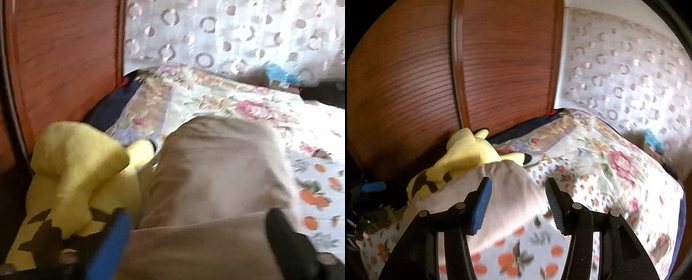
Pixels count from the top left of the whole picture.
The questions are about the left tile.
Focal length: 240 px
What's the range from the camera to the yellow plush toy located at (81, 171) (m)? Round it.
0.32 m.

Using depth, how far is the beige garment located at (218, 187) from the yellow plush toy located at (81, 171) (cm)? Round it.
21 cm.

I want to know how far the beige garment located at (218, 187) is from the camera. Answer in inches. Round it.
7 in.

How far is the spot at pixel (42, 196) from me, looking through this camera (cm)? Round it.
31 cm.

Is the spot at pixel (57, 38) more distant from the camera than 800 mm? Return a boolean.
False

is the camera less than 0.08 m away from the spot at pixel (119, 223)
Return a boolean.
False

